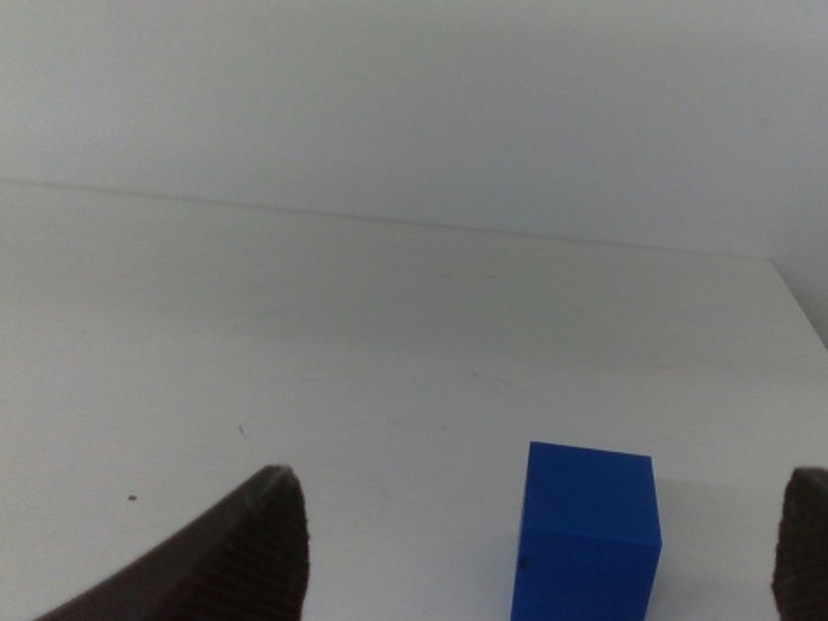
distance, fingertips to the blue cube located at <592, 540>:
153 millimetres
